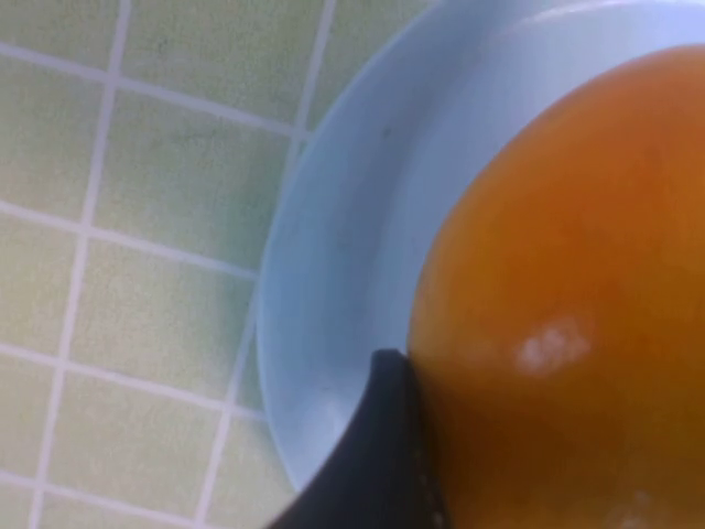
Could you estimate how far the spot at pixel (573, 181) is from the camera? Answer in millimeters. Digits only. 90
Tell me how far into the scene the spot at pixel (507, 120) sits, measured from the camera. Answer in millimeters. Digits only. 174
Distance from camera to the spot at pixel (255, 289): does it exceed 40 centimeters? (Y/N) N
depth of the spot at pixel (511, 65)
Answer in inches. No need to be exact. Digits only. 7
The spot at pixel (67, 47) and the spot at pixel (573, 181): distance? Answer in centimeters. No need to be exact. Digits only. 14
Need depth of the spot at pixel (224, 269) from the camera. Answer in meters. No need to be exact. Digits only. 0.19
